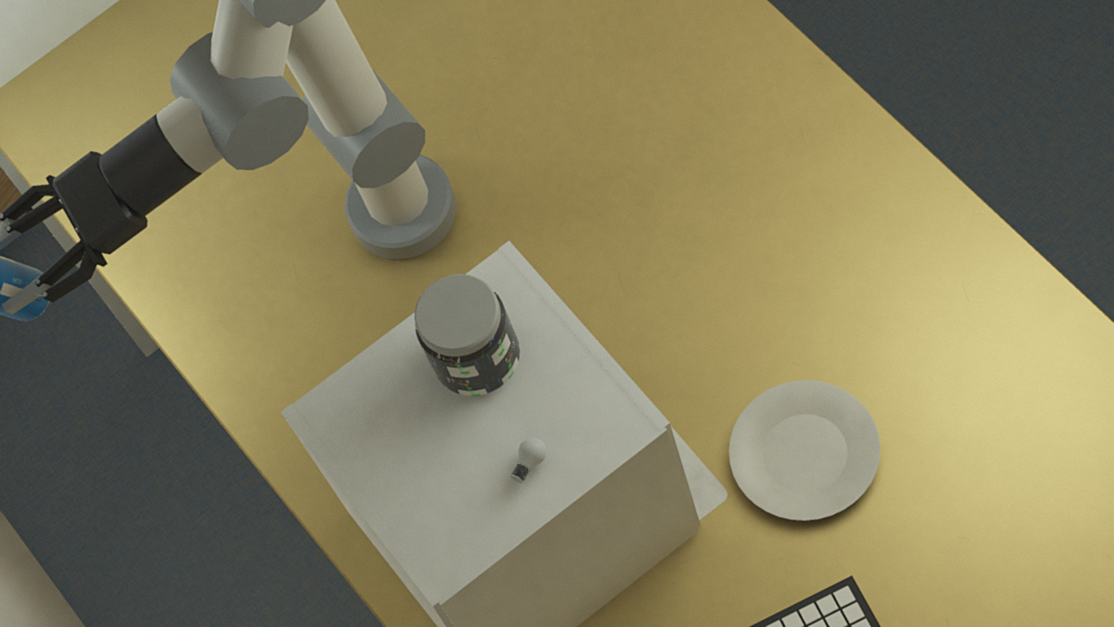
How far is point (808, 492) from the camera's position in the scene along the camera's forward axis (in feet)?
7.801

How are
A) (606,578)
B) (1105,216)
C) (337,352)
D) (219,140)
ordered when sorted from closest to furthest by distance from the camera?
(219,140)
(606,578)
(337,352)
(1105,216)

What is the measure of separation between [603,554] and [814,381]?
31.4cm

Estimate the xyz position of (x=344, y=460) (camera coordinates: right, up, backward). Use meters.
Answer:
(-0.198, -0.137, -2.183)

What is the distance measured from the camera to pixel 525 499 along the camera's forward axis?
213.7 cm

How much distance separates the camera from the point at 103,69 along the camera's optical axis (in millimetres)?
2750

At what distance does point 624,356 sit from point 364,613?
0.820 m

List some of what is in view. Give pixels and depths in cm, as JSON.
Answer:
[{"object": "plate", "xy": [804, 449], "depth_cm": 239.9}, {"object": "jar", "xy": [466, 335], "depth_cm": 210.6}]

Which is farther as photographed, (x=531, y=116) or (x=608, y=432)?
(x=531, y=116)

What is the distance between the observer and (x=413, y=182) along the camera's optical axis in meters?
2.508

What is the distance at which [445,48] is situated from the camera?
8.811 ft

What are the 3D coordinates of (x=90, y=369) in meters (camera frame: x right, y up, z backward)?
(-0.671, -0.081, -3.372)

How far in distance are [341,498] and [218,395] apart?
0.266m

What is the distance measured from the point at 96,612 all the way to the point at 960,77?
4.678 ft

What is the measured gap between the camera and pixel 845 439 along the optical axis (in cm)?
239.6

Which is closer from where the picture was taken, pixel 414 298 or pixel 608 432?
pixel 608 432

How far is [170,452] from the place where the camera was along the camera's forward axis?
329.4cm

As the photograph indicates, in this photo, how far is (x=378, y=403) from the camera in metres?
2.204
